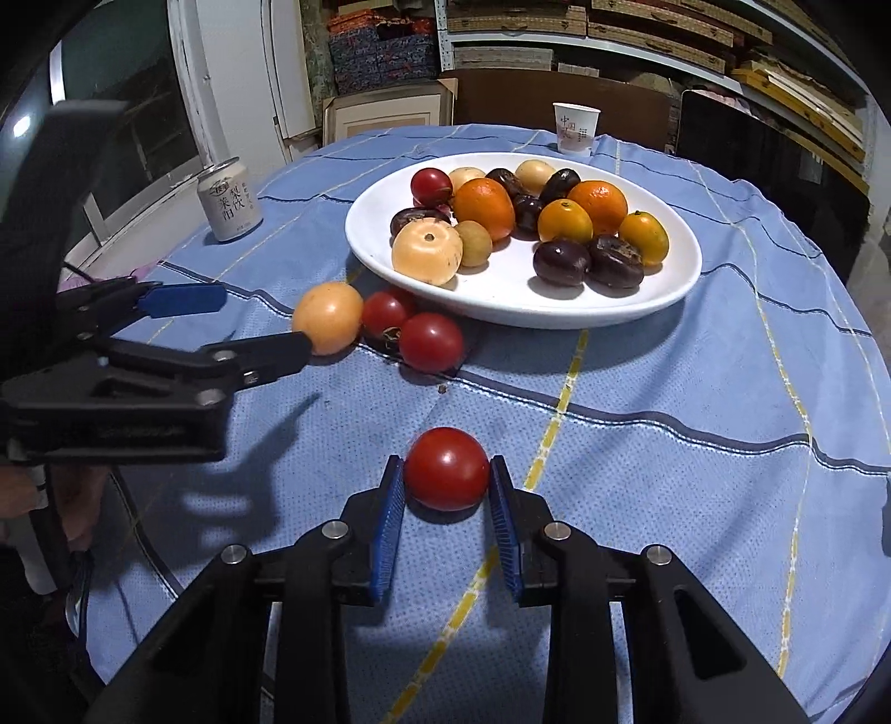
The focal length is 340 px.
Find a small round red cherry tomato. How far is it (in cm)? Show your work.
Location: (446, 469)
Opposite edges: (403, 469), (489, 469)
Apparent size = 489 - 403 = 86 px
True size ≈ 3.0 cm
Distance from the camera = focal length · true size / apparent size = 340 · 3.0 / 86 = 11.9 cm
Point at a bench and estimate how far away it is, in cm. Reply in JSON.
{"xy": [696, 401], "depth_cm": 14.3}
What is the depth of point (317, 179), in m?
0.400
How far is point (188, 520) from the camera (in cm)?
12.1
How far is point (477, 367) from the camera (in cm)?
17.0
